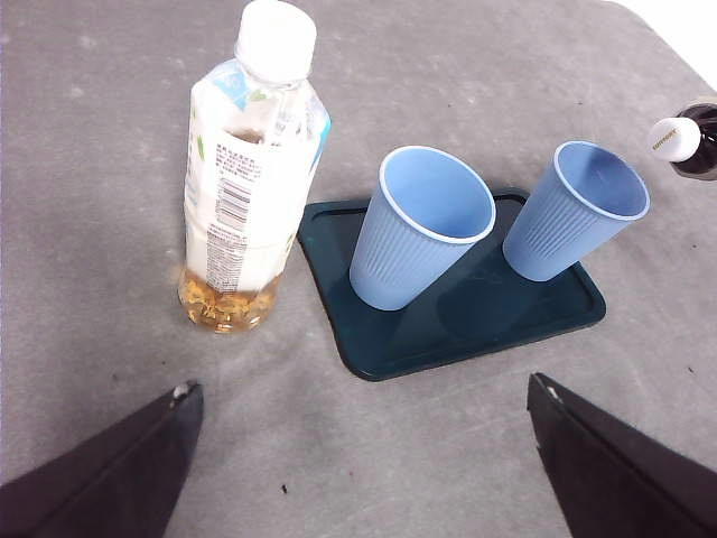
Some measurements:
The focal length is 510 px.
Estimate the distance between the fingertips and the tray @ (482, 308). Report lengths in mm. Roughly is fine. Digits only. 318
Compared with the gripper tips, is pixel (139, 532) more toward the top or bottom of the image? bottom
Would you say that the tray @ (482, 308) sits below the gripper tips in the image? no
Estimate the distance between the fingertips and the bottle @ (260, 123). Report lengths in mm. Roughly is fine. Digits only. 144
